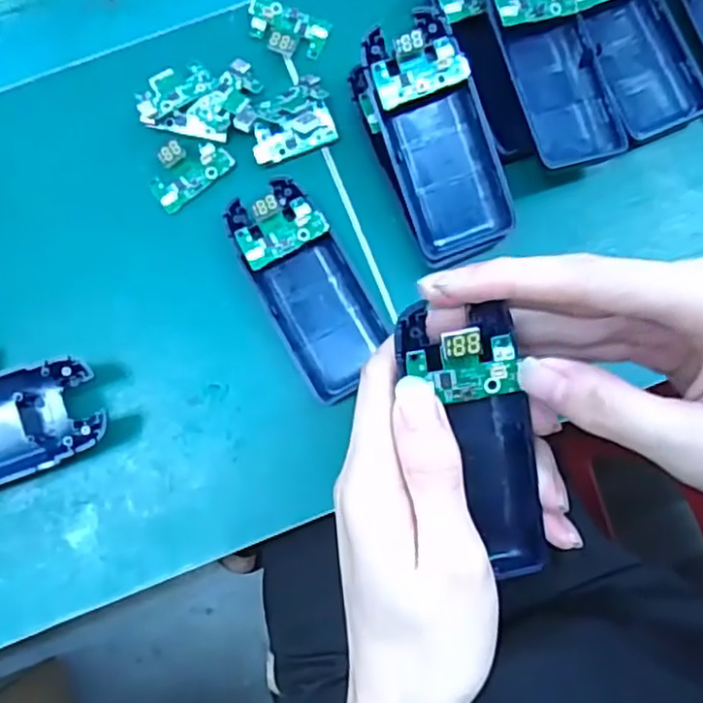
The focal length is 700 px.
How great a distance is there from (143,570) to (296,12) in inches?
10.98

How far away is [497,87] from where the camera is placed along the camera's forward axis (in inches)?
13.18

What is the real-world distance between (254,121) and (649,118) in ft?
0.64

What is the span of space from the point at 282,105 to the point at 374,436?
18.1 centimetres

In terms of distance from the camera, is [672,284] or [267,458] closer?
[672,284]

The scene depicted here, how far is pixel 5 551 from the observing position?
32.4 cm

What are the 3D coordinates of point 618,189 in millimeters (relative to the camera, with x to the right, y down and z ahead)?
(132, -80, 349)

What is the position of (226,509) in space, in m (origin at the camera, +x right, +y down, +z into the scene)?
(-0.058, 0.073, 0.326)

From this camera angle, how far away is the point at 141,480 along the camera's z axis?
32.8 cm

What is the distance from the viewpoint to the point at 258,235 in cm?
32.5

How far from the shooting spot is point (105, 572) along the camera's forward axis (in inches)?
12.66

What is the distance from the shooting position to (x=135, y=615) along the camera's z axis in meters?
1.05

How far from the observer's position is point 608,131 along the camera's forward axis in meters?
0.33

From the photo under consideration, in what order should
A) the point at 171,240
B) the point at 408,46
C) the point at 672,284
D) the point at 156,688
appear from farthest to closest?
the point at 156,688 > the point at 171,240 > the point at 408,46 > the point at 672,284

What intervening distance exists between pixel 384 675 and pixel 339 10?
1.001 ft

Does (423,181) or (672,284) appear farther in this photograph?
(423,181)

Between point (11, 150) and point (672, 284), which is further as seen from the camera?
point (11, 150)

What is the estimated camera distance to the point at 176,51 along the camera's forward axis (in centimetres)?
34.7

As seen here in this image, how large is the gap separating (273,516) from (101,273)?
142 millimetres

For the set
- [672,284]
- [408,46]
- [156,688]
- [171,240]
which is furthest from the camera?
[156,688]

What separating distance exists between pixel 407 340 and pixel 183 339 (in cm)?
14.0

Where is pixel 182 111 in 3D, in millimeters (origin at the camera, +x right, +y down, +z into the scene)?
(-80, -114, 336)

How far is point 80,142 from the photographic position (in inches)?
13.67
